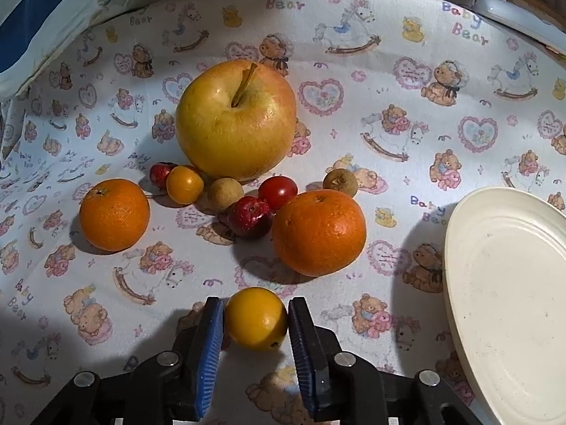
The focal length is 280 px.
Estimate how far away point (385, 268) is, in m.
0.152
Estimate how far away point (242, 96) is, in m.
0.168
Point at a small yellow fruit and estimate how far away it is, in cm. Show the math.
Pixel: (256, 319)
Opposite edges: (254, 287), (256, 350)
Size in pixels = √((256 − 254)² + (350 − 287)²) = 63 px
Actual size ≈ 2.7 cm
Depth = focal length × actual size / size in pixels = 280 × 2.7 / 63 = 12.0 cm
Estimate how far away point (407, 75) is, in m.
0.159
